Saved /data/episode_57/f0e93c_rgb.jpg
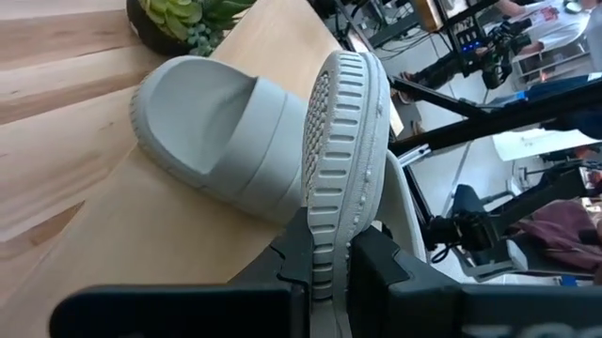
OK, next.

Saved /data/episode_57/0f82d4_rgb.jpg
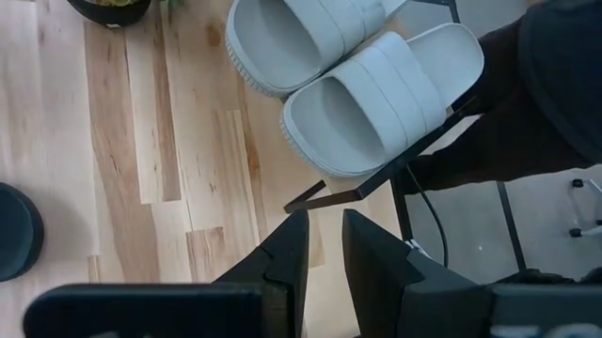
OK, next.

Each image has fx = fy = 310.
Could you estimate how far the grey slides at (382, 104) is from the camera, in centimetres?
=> 25.2
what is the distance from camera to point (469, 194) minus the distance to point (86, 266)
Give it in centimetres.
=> 142.0
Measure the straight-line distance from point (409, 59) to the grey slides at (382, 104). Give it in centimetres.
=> 4.3
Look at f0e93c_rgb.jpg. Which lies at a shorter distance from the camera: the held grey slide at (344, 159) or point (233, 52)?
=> held grey slide at (344, 159)
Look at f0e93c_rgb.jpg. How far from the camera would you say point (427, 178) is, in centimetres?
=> 289.3
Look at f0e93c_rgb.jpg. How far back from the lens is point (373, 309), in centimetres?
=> 6.5
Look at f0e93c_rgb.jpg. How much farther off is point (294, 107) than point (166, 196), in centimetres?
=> 3.4
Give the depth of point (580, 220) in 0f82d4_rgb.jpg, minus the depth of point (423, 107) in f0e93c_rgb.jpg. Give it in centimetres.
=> -126.5
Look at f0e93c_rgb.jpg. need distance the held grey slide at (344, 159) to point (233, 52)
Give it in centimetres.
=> 22.8
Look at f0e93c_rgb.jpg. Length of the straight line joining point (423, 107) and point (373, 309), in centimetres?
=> 361.4
